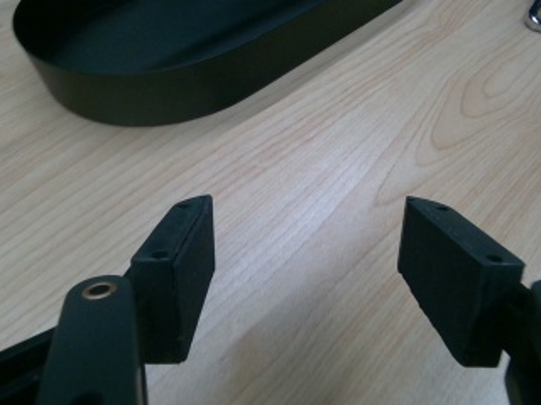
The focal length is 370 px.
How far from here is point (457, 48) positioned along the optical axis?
218mm

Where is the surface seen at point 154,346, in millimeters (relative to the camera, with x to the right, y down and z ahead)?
(-23, 29, 74)

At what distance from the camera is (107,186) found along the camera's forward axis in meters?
0.164

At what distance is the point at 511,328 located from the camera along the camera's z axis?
6.7cm

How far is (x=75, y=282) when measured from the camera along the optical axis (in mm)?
137

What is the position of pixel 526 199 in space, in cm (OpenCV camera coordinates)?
(10.6, -0.1, 15.1)

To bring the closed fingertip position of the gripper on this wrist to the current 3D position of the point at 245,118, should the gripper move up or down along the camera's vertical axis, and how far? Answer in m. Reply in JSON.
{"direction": "up", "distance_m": 0.050}

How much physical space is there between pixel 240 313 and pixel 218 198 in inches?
2.04

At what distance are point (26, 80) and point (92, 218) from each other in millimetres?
121

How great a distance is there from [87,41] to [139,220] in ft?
0.492

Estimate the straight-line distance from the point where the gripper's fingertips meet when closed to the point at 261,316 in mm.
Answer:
37

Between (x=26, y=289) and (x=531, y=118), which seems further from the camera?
(x=531, y=118)

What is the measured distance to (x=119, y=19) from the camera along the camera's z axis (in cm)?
24.9

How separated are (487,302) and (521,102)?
0.537 ft

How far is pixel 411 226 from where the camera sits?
3.63 inches

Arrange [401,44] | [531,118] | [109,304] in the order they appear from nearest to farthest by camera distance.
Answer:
[109,304], [531,118], [401,44]

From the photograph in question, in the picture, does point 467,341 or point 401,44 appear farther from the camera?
point 401,44

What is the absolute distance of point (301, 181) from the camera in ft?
0.530

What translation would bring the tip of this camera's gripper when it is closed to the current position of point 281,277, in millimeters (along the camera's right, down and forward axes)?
(-6, 20, 21)

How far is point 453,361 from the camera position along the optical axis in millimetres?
115

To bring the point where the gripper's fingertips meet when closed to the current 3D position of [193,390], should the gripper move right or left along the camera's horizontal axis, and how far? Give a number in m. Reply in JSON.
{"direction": "left", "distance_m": 0.034}

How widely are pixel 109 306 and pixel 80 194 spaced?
0.384 ft

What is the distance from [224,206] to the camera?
0.509 feet

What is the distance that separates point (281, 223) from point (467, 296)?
85 mm

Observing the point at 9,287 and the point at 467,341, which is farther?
the point at 9,287

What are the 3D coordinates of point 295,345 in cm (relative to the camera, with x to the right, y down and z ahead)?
(0.8, 4.7, 12.1)

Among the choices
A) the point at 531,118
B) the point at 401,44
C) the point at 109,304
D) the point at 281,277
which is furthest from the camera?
the point at 401,44
